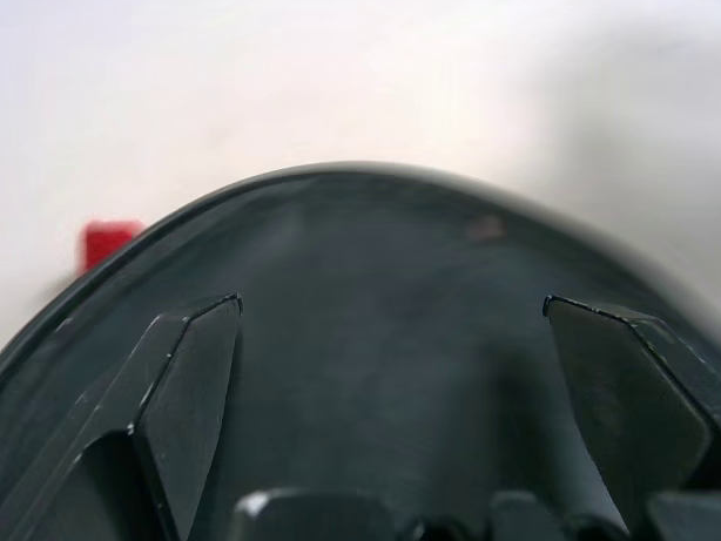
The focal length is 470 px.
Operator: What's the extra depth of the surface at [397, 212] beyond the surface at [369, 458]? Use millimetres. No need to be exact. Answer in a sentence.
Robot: My estimate is 45 millimetres.
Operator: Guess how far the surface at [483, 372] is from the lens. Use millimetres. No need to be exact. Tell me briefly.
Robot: Roughly 107 millimetres.
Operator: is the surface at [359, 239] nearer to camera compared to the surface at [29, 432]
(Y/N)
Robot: N
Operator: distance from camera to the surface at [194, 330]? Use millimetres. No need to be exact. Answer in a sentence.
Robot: That's 77 millimetres.
